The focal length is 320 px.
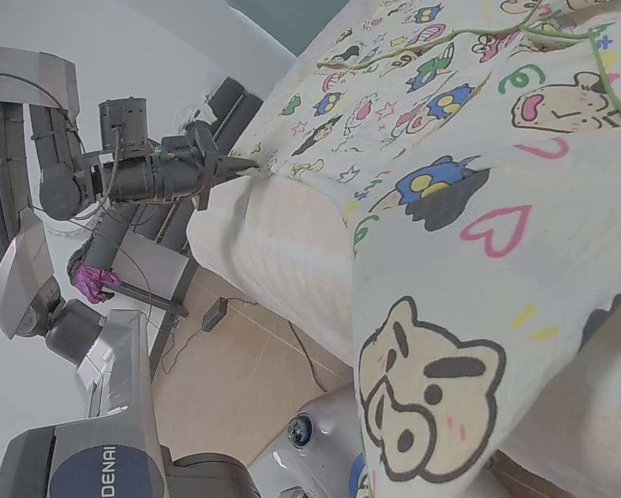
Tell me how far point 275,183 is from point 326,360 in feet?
2.017

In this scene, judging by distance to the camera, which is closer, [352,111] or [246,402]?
[352,111]

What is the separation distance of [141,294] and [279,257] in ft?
7.006

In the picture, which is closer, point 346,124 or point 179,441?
point 346,124

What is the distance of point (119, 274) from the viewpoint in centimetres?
204.9

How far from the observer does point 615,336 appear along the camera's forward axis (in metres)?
0.071

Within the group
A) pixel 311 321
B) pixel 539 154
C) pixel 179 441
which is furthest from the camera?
pixel 179 441

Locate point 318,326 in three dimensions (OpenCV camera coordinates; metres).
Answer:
(0.006, 0.066, 0.270)

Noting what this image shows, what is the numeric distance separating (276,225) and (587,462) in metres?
0.320

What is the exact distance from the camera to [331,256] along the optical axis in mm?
236

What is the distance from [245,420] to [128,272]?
153.0 cm

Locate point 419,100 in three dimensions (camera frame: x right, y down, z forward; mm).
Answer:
(81, -121, 240)

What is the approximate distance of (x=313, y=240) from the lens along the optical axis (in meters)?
0.265

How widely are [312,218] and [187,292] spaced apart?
2331mm

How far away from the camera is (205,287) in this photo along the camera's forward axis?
2079mm

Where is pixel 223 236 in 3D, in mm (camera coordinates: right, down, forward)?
(-135, -22, 508)

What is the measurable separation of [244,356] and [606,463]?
4.193 feet

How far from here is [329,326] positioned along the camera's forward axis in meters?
0.248

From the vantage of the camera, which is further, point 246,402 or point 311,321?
point 246,402

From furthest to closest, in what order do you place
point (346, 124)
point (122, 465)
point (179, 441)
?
point (179, 441), point (346, 124), point (122, 465)

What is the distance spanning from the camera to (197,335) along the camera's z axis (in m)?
1.778

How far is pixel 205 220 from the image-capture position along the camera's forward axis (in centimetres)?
66.9

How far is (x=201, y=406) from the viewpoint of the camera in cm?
133.5
